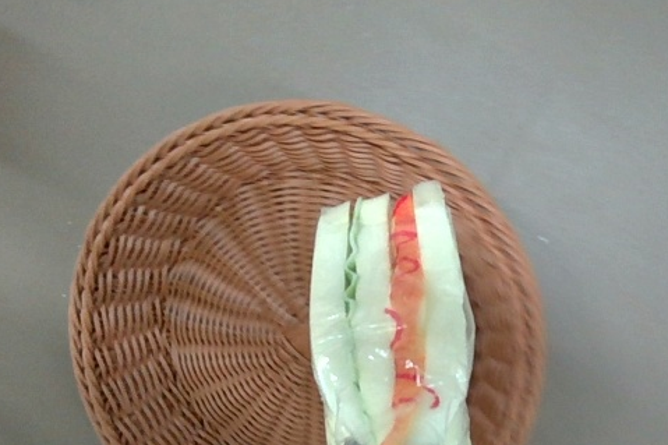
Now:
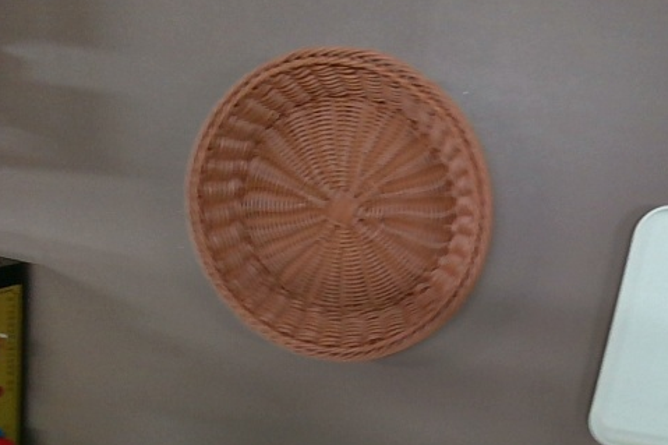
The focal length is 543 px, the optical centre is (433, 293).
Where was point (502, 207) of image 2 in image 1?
[536, 407]
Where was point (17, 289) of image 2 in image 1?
out of view
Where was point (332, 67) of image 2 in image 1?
[370, 146]
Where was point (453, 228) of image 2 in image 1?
hidden
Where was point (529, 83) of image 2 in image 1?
[634, 258]
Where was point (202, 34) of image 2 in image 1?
[201, 18]
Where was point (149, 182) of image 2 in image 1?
[51, 191]
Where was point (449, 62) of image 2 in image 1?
[536, 189]
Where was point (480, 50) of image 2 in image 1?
[584, 191]
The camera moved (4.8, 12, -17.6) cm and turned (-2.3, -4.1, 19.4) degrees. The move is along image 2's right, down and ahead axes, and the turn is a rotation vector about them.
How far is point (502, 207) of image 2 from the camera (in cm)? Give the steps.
In image 1: (536, 407)
Lens distortion: small
Without the rotation = (536, 407) rotated by (2.3, 4.1, -19.4) degrees = (604, 339)
Shift in y = 339 - 207 = 132 px
Pixels from centre = 339 - 293 = 46 px
Depth = (focal length × move down - pixels from centre × move ahead) / shift = (543 × 12 - 46 × (-17.6)) / 132 = (6516 - (-809.6)) / 132 = 7325.6 / 132 = 55.5 cm
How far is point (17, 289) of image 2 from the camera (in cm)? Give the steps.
In image 1: out of view, so can't triangulate
Depth ≈ 59.0 cm
